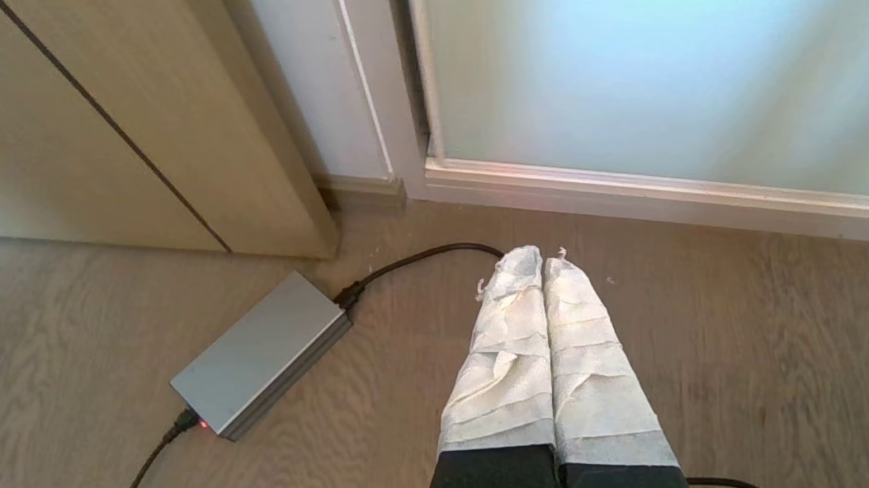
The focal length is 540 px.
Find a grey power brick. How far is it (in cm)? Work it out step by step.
Position in the image: (262, 354)
Edges: (198, 415), (324, 294)
Apparent span = sqrt((324 - 198)**2 + (415 - 294)**2) = 175 px
Actual span ~ 21.9 cm
Distance = focal length * actual span / apparent span = 540 * 21.9 / 175 = 67.6 cm
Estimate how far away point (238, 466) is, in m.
0.69
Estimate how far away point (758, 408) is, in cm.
72.3
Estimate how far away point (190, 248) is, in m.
0.79
